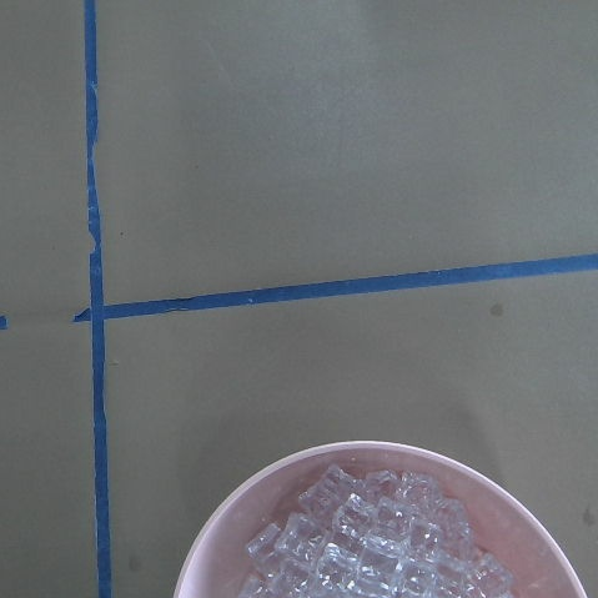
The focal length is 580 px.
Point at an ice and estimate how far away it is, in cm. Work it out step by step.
Pixel: (301, 542)
Edge pixels: (292, 557), (312, 519)
Span in pixels = sqrt((312 - 292)^2 + (557 - 519)^2) = 43 px
Real span ≈ 2.4 cm
Distance = focal length * real span / span in pixels = 580 * 2.4 / 43 = 32.4 cm
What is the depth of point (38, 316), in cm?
43.3
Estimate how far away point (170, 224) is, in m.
0.426
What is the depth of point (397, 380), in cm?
38.4
